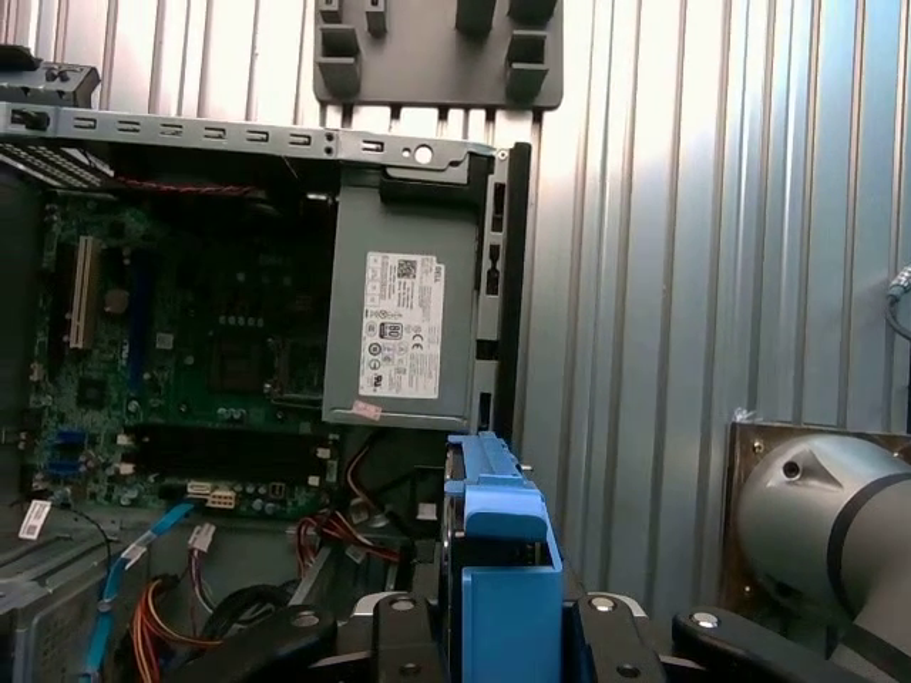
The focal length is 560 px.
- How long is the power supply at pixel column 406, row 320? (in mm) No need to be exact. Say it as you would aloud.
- One hundred sixteen millimetres.
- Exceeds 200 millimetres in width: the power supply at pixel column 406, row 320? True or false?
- False.
